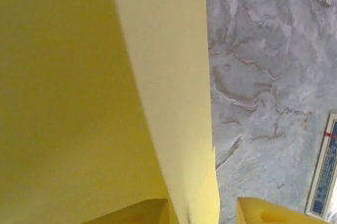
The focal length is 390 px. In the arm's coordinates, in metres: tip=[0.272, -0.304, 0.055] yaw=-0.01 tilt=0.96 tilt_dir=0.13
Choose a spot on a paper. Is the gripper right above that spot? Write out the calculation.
Paper: at (24, 54)
Spot straight below the gripper: (101, 170)
Error right in the picture ≈ -0.017 m
Error up in the picture ≈ 0.040 m
Picture right, in the arm's axes = (cos(yaw), sin(yaw)) = (cos(-0.01), sin(-0.01)) = (1.000, -0.010)
Picture up, in the arm's axes = (-sin(yaw), cos(yaw)) = (0.010, 1.000)
Move = error right · picture right + error up · picture up = -0.017 · (1.000, -0.010) + 0.040 · (0.010, 1.000) = (-0.017, 0.040) m
Goal = tip + move = (0.272, -0.304) + (-0.017, 0.040) = (0.255, -0.264) m
Length of the move = √((-0.017)² + 0.040²) = 0.043 m
Lined up (within 0.02 m)? 0.043 ≥ 0.02, so no
